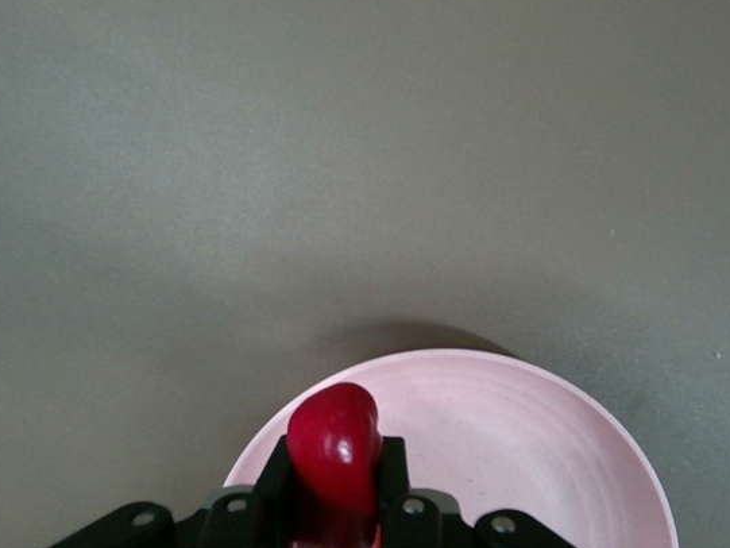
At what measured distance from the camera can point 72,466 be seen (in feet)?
0.78

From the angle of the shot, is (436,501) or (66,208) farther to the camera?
(66,208)

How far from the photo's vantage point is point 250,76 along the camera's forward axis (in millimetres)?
231

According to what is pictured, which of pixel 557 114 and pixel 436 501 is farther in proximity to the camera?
pixel 557 114

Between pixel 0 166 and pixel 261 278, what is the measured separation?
0.407ft

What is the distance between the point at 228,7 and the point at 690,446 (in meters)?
0.29

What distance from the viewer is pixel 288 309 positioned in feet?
0.77

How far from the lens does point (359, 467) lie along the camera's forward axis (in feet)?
0.43

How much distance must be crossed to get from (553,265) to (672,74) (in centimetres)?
10.0

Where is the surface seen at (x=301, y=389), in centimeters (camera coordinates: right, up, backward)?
(-2.9, -5.2, -23.6)

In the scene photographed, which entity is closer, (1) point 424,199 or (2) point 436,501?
(2) point 436,501

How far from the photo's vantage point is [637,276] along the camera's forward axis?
0.23m

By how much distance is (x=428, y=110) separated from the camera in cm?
23.2

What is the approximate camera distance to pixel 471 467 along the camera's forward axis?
0.23 metres

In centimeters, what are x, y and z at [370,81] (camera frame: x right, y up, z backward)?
(0.2, 8.4, -23.2)

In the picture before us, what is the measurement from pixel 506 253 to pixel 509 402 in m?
0.07

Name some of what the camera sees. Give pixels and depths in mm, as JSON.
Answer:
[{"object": "pink plate", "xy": [543, 459], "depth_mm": 226}, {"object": "chili", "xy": [333, 443], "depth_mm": 130}]

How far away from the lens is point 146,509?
0.11 m
